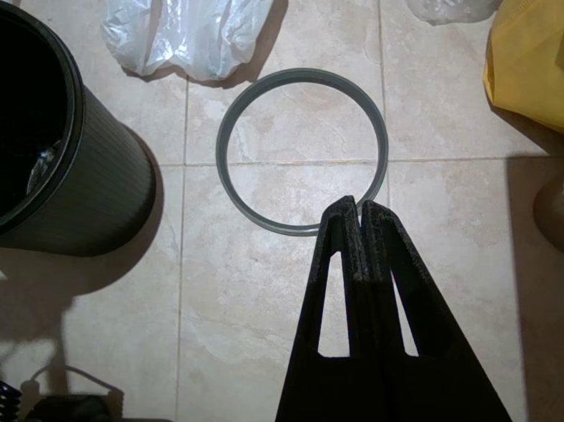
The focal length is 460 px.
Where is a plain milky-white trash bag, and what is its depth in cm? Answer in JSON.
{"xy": [183, 18], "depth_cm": 69.0}
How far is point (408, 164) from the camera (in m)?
0.69
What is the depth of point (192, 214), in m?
0.68
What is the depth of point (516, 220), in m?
0.67
